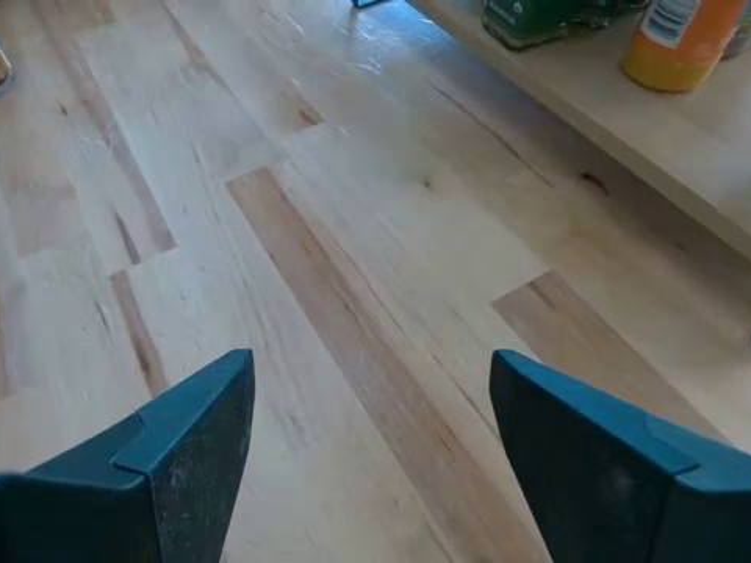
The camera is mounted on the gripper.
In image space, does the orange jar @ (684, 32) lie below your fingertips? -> no
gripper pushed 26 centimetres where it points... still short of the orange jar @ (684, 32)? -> no
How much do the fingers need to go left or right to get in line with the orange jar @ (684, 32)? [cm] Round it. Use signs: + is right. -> 18
